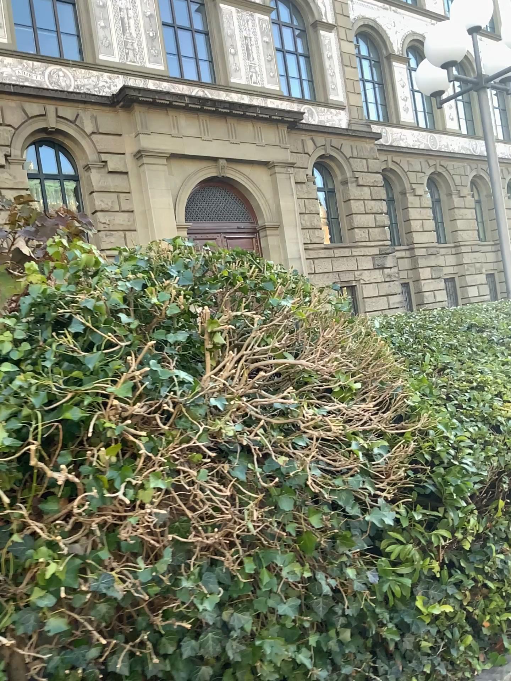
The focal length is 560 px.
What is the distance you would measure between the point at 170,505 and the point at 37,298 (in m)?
0.88

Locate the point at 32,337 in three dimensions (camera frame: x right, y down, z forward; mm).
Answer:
(-795, 17, 2018)

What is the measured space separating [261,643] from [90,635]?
24.2 inches

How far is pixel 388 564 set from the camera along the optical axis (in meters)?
2.24

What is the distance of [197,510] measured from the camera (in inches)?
69.6

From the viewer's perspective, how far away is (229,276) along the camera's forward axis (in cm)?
243

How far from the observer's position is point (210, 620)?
1.67 m

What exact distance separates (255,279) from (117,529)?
1253mm

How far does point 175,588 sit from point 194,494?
276 millimetres

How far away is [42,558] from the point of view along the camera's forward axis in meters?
1.51

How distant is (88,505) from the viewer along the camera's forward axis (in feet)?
5.46

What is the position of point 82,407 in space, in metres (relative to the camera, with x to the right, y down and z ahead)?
(-0.54, 0.23, 1.77)

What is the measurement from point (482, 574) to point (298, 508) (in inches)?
43.4

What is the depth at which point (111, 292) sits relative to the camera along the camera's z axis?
80.7 inches

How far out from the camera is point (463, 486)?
2.50 metres

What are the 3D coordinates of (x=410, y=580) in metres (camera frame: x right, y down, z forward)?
(0.61, 0.97, 2.21)

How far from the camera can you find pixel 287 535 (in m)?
1.91

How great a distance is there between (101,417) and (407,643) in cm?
146
